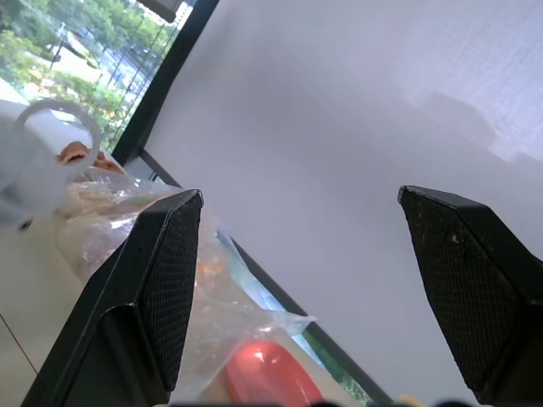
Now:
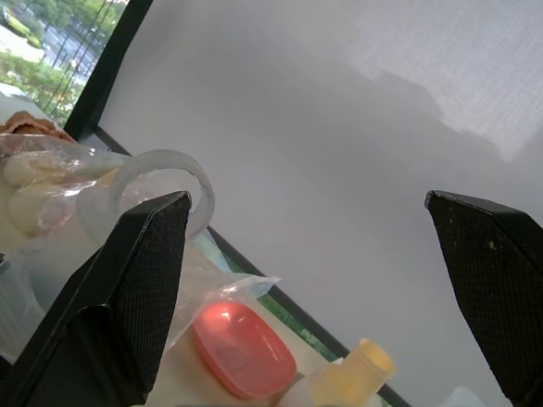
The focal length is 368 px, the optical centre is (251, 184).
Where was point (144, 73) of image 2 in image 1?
[190, 100]
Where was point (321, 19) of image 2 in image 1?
[368, 51]
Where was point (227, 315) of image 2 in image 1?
[261, 356]
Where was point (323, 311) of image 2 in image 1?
[362, 351]
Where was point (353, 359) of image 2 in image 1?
out of view
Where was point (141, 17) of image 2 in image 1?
[190, 46]
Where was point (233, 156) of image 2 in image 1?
[274, 185]
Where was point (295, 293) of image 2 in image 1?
[332, 329]
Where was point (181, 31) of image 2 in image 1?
[227, 59]
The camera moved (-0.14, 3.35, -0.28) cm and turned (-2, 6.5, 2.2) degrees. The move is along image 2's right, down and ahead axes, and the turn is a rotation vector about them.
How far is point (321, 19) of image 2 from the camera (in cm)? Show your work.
Match in image 1: (368, 51)
Lens distortion: small
With the camera's turn undone = (368, 51) rotated by (2, -6.5, -2.2) degrees = (319, 37)
Disparity in y = 37 − 19 = 18 px
Pixels from centre = 37 − 184 = -147 px
Depth = (focal length × move down − pixels from centre × move ahead) ÷ disparity = (368 × 3.35 − (-147) × (-0.28)) ÷ 18 = (1232.8 − 41.16) ÷ 18 = 1191.64 ÷ 18 = 66.2 cm
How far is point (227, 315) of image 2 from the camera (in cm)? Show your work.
Match in image 1: (261, 356)
Lens distortion: small
With the camera's turn undone = (261, 356) rotated by (2, -6.5, -2.2) degrees = (226, 341)
Disparity in y = 341 − 315 = 26 px
Pixels from centre = 341 − 184 = 157 px
Depth = (focal length × move down − pixels from centre × move ahead) ÷ disparity = (368 × 3.35 − 157 × (-0.28)) ÷ 26 = (1232.8 − (-43.96)) ÷ 26 = 1276.76 ÷ 26 = 49.1 cm
